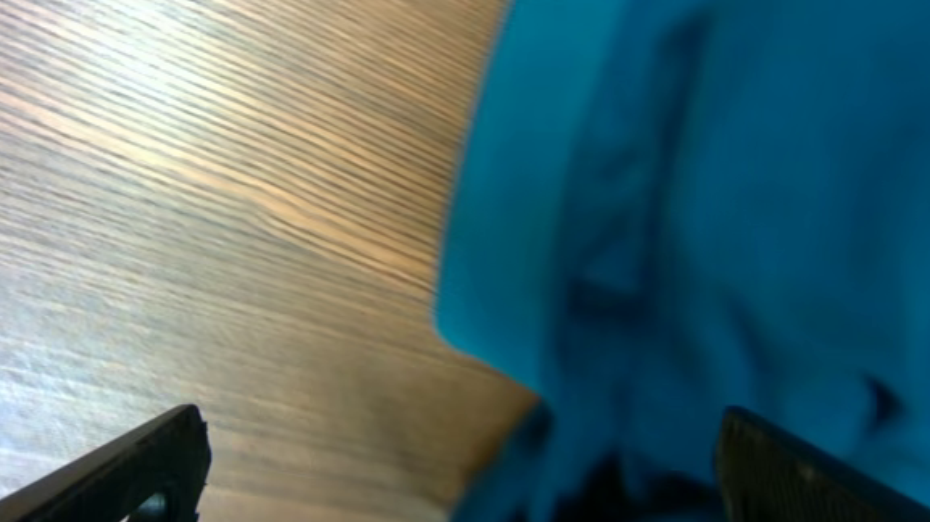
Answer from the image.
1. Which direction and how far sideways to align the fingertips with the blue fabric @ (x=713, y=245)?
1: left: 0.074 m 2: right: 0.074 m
2
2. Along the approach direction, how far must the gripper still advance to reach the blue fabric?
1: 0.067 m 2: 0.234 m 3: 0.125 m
1
